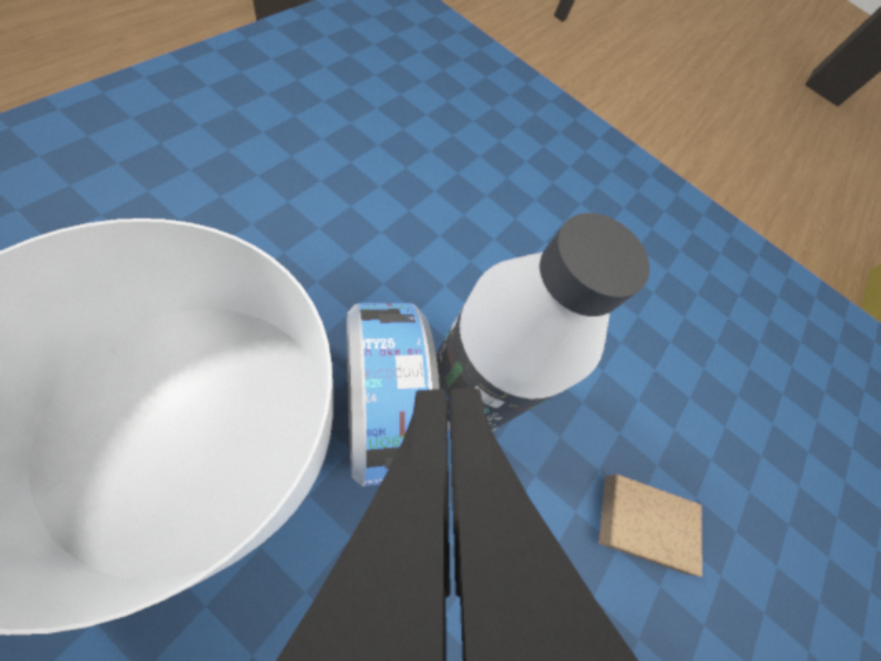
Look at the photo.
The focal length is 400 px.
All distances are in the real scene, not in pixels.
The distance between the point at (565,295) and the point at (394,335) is 0.07 m.
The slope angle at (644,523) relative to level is 0°.
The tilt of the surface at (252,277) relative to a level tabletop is 89°.
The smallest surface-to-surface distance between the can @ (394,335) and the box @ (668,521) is 0.11 m.
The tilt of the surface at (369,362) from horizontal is 2°.
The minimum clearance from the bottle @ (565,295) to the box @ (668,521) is 0.07 m.
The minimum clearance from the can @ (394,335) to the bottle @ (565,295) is 0.01 m.
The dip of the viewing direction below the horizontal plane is 63°.
